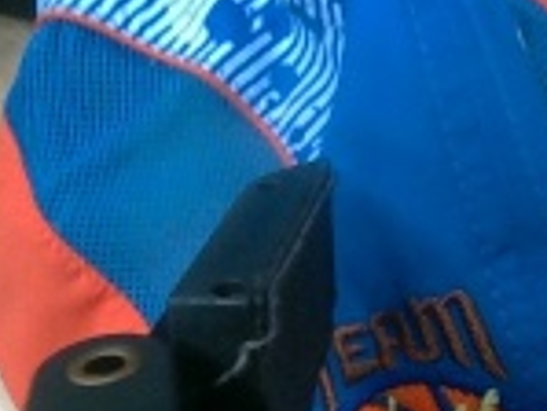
(1) Estimate the distance between the camera and the cap near x=431, y=170.
Solution: 4.4 inches
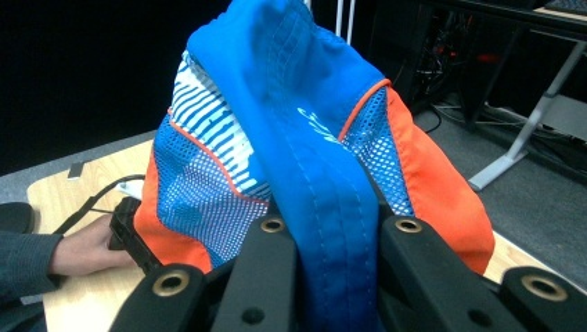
(2) Estimate the distance between the camera and the blue fabric near x=326, y=228.
Solution: 2.8 inches
